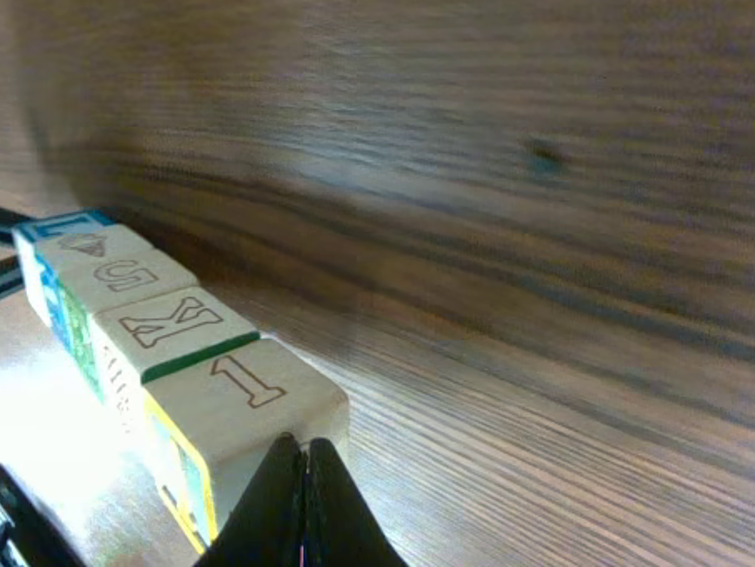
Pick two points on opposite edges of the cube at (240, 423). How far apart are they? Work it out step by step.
Physical size: about 4.0 cm
Endpoints: (157, 477), (320, 373)
Apparent size = sqrt((320 - 157)^2 + (477 - 373)^2) = 193 px
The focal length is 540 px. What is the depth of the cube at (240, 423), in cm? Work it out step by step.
Distance = focal length * physical size / apparent size = 540 * 4.0 / 193 = 11.2 cm
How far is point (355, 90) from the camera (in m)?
0.111
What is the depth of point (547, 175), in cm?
8.9
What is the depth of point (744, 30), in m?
0.067
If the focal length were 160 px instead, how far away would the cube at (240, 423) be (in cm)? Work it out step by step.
Distance = focal length * physical size / apparent size = 160 * 4.0 / 193 = 3.3 cm
